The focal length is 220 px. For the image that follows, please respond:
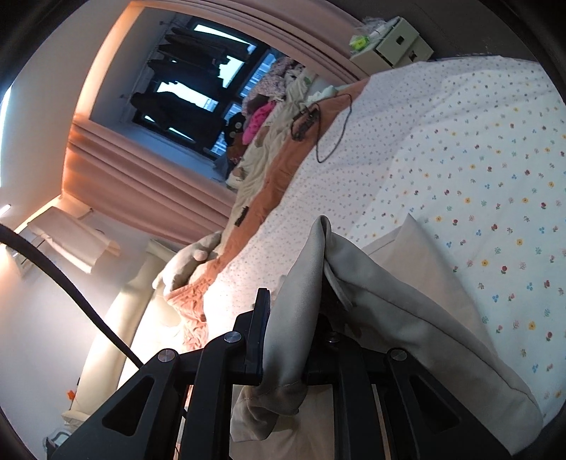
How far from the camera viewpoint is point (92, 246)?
4.537 feet

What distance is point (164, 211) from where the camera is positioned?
1811 mm

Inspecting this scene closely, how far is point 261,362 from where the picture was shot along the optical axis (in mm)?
71

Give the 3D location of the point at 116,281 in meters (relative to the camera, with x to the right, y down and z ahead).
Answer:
(-1.335, 0.355, 1.485)

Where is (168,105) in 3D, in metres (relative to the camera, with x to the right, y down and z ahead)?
(-1.041, -1.265, 1.681)

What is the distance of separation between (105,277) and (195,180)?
111.6cm

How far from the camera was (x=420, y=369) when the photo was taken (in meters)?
0.06

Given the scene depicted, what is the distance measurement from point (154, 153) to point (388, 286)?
75.59 inches

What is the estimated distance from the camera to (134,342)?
3.970 ft

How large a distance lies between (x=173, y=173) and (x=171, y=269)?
0.76m

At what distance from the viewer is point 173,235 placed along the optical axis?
1.98 metres

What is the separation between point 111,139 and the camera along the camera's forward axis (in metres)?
1.35

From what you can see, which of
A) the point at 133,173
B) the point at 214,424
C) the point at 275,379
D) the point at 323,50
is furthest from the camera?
the point at 133,173

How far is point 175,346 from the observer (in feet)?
4.12

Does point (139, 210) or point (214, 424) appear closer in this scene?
point (214, 424)

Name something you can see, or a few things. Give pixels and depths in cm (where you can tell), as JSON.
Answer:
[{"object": "pink curtains", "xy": [148, 184], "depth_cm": 160.1}, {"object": "small white cabinet", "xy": [393, 46]}, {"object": "sheet", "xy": [477, 149]}]

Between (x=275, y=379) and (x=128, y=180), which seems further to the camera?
(x=128, y=180)

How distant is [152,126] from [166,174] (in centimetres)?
103.4
